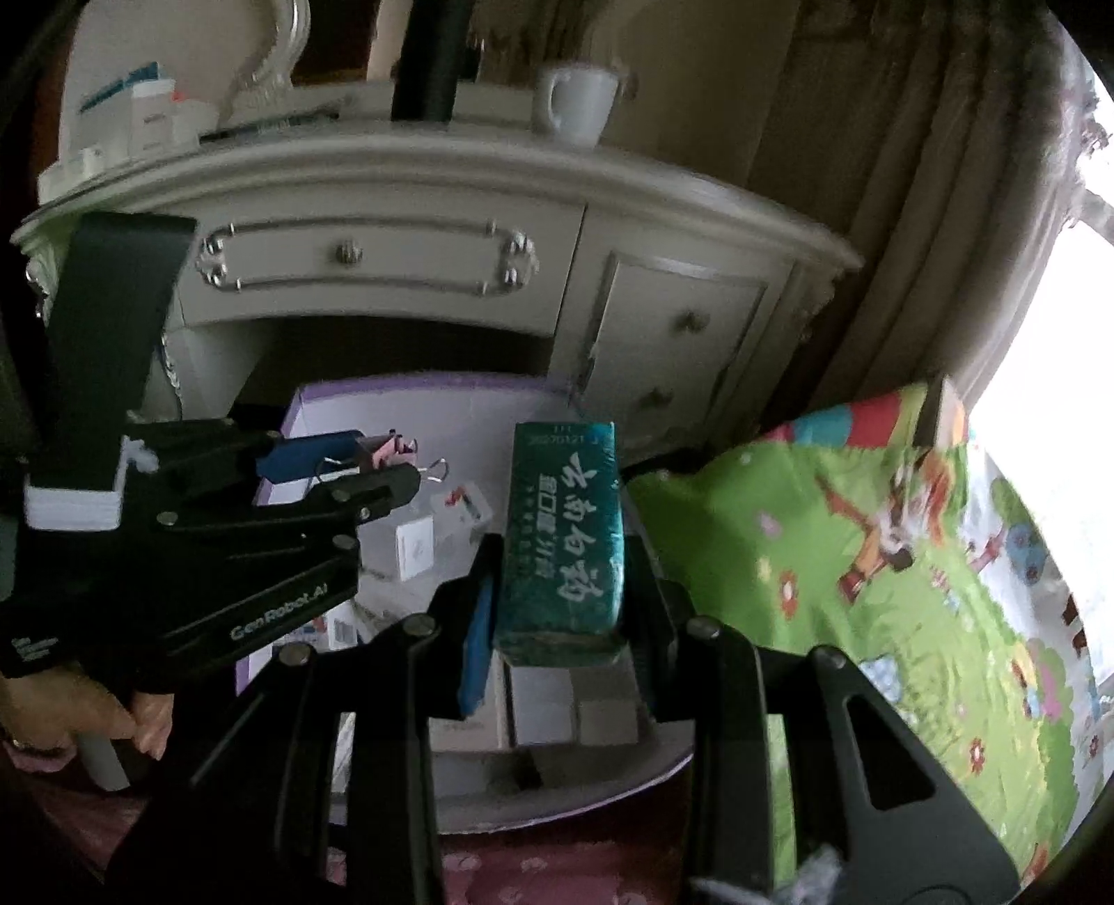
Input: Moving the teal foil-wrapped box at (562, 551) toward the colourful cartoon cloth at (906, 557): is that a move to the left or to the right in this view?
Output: Right
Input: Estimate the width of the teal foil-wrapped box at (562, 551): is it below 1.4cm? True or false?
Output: False
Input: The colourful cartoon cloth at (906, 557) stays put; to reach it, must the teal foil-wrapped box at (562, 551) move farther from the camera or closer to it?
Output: Farther
